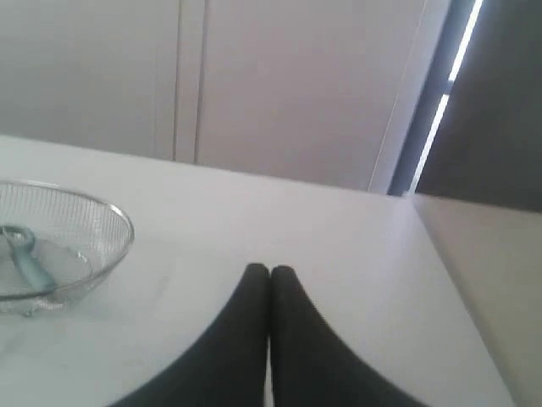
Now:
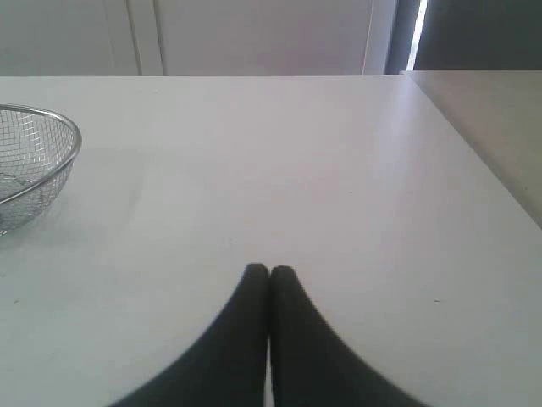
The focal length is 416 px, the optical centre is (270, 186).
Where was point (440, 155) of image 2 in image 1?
[424, 287]
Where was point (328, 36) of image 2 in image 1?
[345, 145]
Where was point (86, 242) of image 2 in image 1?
[124, 324]
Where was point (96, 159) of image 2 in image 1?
[138, 244]
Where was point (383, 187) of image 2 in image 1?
[371, 311]
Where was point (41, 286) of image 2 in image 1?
[86, 358]
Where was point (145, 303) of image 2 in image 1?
hidden
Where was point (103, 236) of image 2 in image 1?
[138, 320]
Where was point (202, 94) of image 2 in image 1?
[231, 191]
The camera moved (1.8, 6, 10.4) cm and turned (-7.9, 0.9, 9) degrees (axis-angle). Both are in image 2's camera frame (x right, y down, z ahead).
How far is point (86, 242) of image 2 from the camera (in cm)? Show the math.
Match in image 1: (124, 324)
Lens distortion: small
With the camera's turn undone = (124, 324) rotated by (7.9, -0.9, -9) degrees = (141, 284)
Disparity in x = 141 - 86 = 55 px
Pixels from centre = 141 - 270 = -129 px
Depth = (focal length × move right - pixels from centre × move ahead) / disparity = (416 × 1.8 - (-129) × 10.4) / 55 = (748.8 - (-1341.6)) / 55 = 2090.4 / 55 = 38.0 cm
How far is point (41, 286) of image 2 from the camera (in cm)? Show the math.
Match in image 1: (86, 358)
Lens distortion: small
With the camera's turn undone = (86, 358) rotated by (7.9, -0.9, -9) degrees = (111, 321)
Disparity in x = 111 - 41 = 70 px
Pixels from centre = 111 - 270 = -159 px
Depth = (focal length × move right - pixels from centre × move ahead) / disparity = (416 × 1.8 - (-159) × 10.4) / 70 = (748.8 - (-1653.6)) / 70 = 2402.4 / 70 = 34.3 cm
